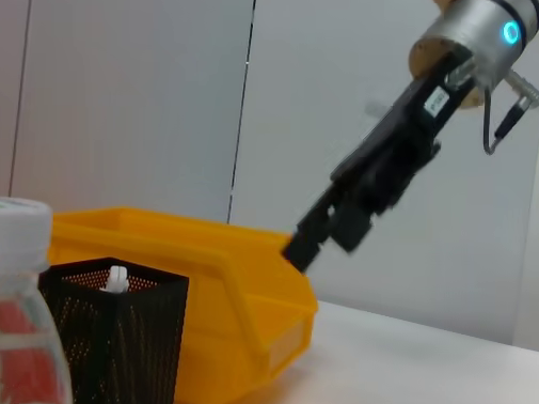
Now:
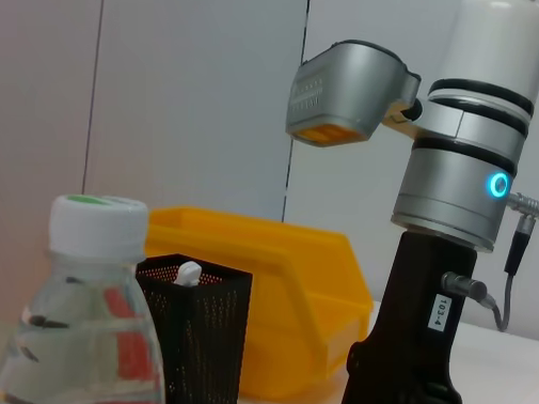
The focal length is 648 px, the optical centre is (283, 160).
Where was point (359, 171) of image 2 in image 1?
[306, 170]
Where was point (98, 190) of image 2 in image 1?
[27, 190]
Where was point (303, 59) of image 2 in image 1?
[249, 55]
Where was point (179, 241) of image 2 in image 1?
[114, 243]
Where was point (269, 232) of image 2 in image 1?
[210, 233]
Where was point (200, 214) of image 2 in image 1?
[138, 214]
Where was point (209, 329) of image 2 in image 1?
[139, 338]
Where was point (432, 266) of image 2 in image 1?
moved
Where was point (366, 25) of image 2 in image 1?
[313, 21]
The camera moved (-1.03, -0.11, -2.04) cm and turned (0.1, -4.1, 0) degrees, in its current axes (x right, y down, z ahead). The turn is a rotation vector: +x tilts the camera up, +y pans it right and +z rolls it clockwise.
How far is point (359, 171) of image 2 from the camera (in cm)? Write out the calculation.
Match in image 1: (306, 170)
Lens distortion: small
With the camera's turn undone = (306, 170) rotated by (-0.1, 4.1, 0) degrees = (353, 171)
Shift in x = 353 - 359 = -6 px, too small to triangulate
Estimated depth: about 92.3 cm
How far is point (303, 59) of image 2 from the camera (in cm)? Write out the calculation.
Match in image 1: (249, 55)
Lens distortion: small
With the camera's turn undone = (249, 55) rotated by (-0.1, 4.1, 0) degrees = (295, 56)
Shift in x = 295 - 303 = -8 px, too small to triangulate
Estimated depth: about 96.0 cm
